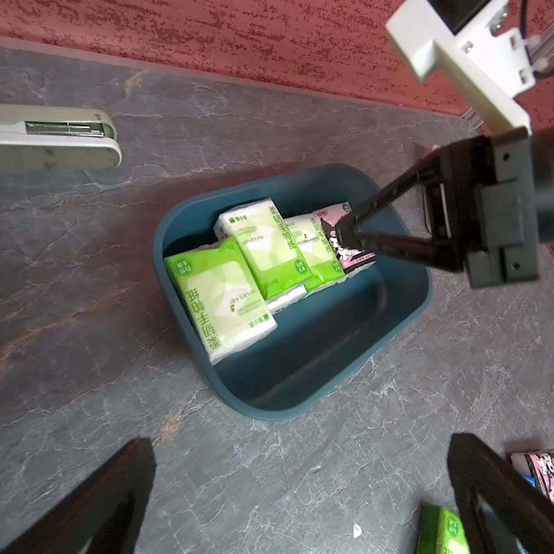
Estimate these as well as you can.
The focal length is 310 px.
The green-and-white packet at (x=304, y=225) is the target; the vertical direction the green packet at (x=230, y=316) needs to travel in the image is up.
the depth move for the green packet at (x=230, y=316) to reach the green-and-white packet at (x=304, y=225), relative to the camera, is farther
